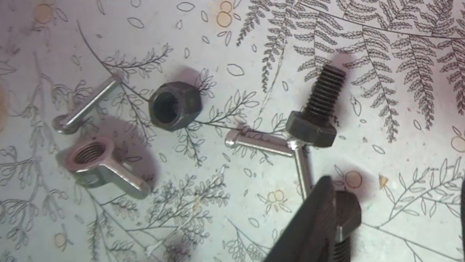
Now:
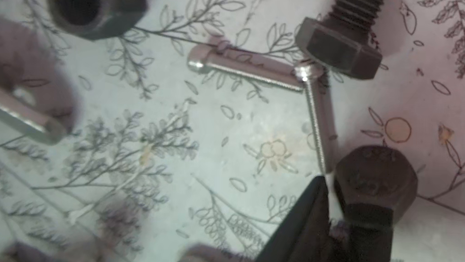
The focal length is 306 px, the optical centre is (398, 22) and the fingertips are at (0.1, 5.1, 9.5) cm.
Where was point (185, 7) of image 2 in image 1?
[224, 106]
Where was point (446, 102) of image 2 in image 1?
[382, 159]
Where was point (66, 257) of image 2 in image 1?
out of view
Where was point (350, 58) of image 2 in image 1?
[313, 135]
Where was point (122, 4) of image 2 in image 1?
[189, 109]
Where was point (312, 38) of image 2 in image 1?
[292, 125]
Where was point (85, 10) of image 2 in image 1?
[170, 114]
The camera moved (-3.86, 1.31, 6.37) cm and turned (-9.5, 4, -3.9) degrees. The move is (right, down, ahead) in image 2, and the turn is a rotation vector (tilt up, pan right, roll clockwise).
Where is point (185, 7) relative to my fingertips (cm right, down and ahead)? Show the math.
In image 1: (224, 106)
Lens distortion: small, but non-square pixels can throw off triangulation
Estimated depth ≈ 10.2 cm
Right of the camera = (x − centre x) × depth / focal length = (185 − 398) × 10.2 / 306 = -7.1 cm
Down from the camera = (y − centre y) × depth / focal length = (7 − 22) × 10.2 / 306 = -0.5 cm
Offset = (right, down, depth) − fingertips = (-7.1, -0.5, 10.2) − (0.1, 5.1, 9.5) = (-7.2, -5.6, 0.7) cm
Is that point where the fingertips would close? no
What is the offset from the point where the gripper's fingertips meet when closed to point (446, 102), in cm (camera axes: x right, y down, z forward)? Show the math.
In image 1: (382, 159)
Lens distortion: small
With the camera's turn undone = (382, 159) rotated by (9.5, -4, 3.9) degrees = (355, 101)
Disparity in x = 355 − 446 = -91 px
Pixels from centre = 355 − 398 = -43 px
Depth = (focal length × move right − pixels from centre × move ahead) / disparity = (306 × (-3.86) − (-43) × 6.37) / (-91) = (-1181.16 − (-273.91)) / (-91) = -907.25 / (-91) = 10.0 cm
Right of the camera ≈ 1.6 cm
Down from the camera ≈ 2.4 cm
Offset = (right, down, depth) − fingertips = (1.6, 2.4, 10.0) − (0.1, 5.1, 9.5) = (1.5, -2.7, 0.5) cm
Is that point where the fingertips would close? no
